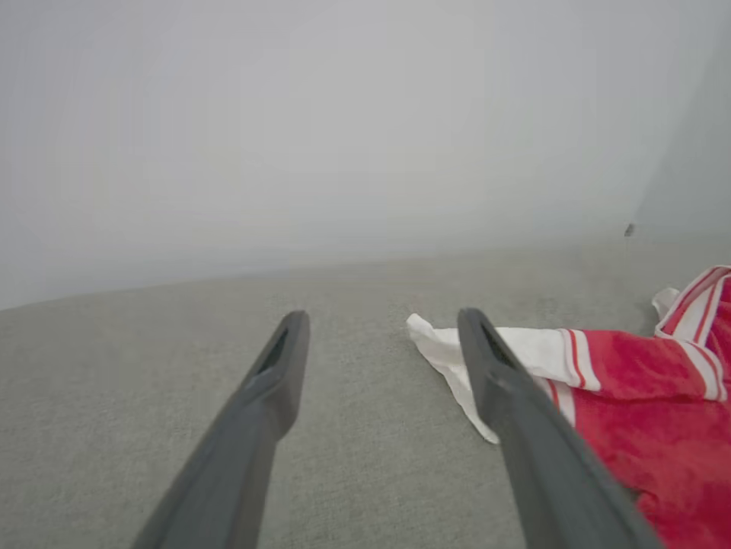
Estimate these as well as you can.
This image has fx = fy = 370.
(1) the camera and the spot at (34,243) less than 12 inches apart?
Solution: Nope.
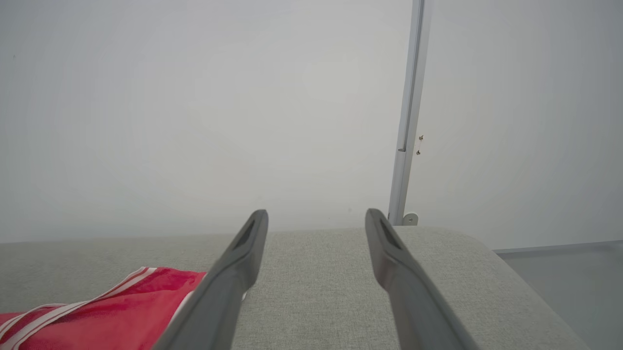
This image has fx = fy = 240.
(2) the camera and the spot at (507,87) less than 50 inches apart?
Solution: Yep.
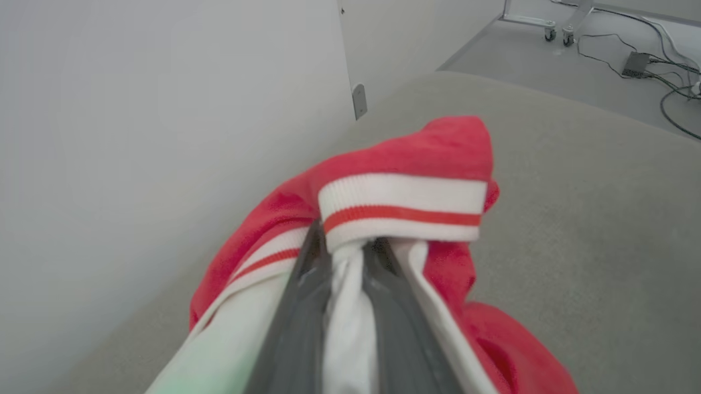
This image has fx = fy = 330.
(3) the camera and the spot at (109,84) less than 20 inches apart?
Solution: Yep.
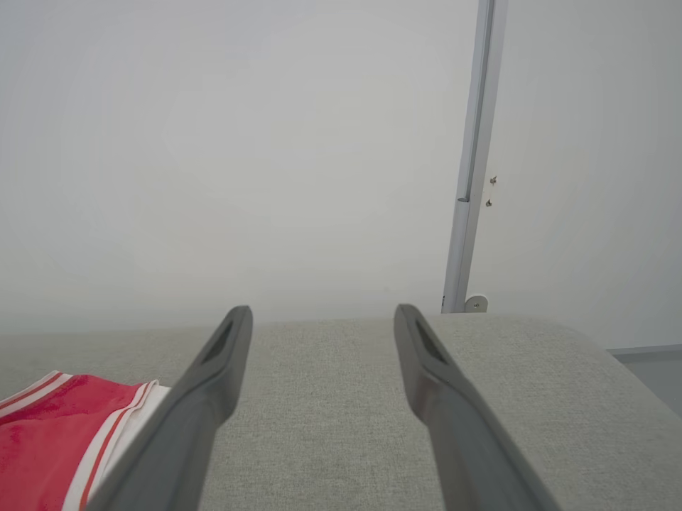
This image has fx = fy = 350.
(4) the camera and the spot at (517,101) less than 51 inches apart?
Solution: Yep.
